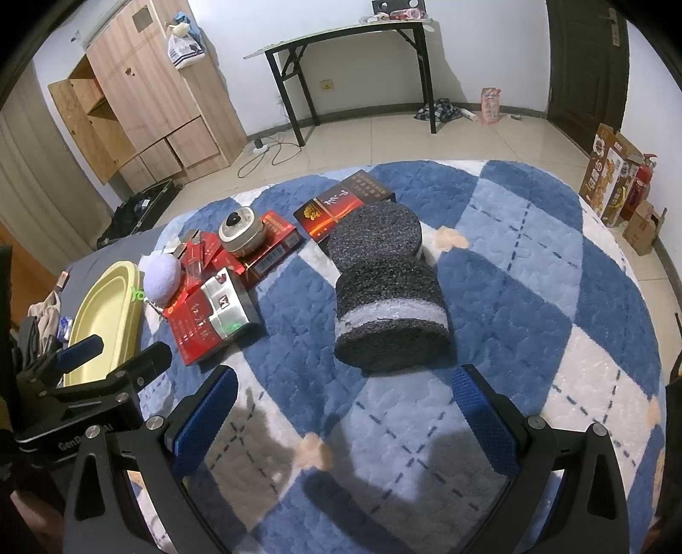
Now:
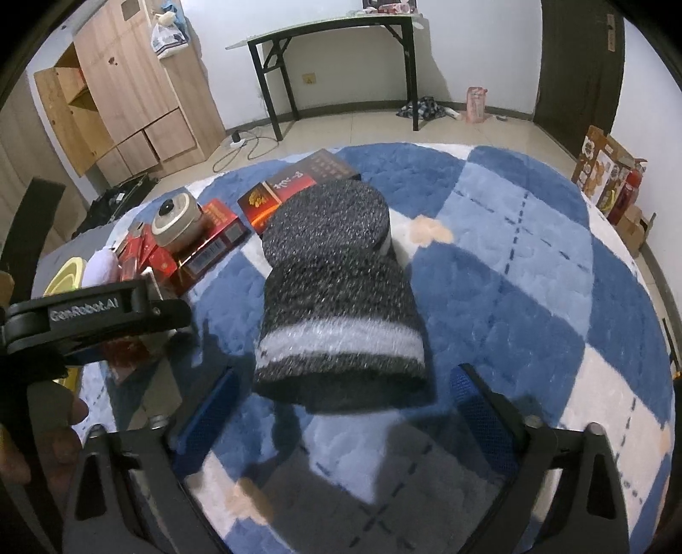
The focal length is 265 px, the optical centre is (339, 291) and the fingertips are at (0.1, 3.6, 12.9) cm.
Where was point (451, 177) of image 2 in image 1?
[466, 192]
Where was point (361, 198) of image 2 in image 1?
[401, 218]
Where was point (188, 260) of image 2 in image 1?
[254, 263]
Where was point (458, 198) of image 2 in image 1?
[472, 211]
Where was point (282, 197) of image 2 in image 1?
[333, 212]
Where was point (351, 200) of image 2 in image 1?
[393, 219]
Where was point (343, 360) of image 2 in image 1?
[402, 322]
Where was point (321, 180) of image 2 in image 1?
[364, 198]
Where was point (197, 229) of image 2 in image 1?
[262, 237]
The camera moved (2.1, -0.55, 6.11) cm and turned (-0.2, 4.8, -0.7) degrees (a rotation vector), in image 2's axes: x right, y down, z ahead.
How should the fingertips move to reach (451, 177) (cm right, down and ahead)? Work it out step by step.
Same point in image 1: (466, 192)
Lens distortion: large, but it has little effect on this depth
Without the rotation = (466, 192) rotated by (0.2, -4.8, 0.7) degrees = (441, 196)
Parallax in y = 196 - 177 = 19 px
Pixels from centre = 196 - 291 = -95 px
Depth = (focal length * move down - pixels from centre * move ahead) / parallax = (265 * (-0.55) - (-95) * 6.11) / 19 = (-145.75 - (-580.45)) / 19 = 434.7 / 19 = 22.9 cm
Right of the camera: about 11.2 cm
Down from the camera: about -11.4 cm
From the fingertips = (right, down, depth) - fingertips = (11.2, -11.4, 22.9) - (0.1, 3.6, 12.9) = (11.1, -15.0, 10.0) cm
Between the fingers? no
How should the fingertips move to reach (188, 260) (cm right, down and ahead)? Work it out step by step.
Same point in image 1: (254, 263)
Lens distortion: too large to triangulate
Depth: about 21.2 cm
Right of the camera: about -13.8 cm
Down from the camera: about -2.9 cm
From the fingertips = (right, down, depth) - fingertips = (-13.8, -2.9, 21.2) - (0.1, 3.6, 12.9) = (-13.9, -6.5, 8.3) cm
Between the fingers? no
